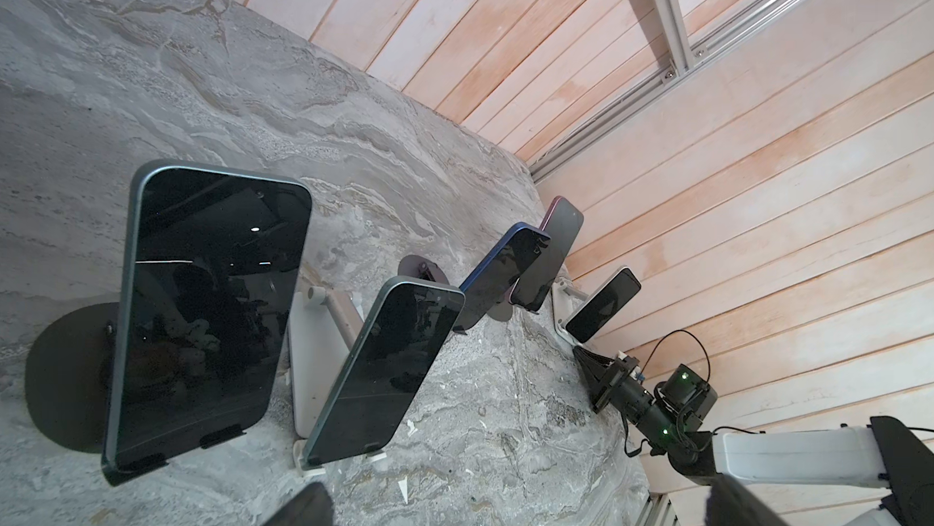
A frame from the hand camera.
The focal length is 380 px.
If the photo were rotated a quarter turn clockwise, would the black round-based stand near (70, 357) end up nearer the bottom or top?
top
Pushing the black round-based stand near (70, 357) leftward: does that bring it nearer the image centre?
no
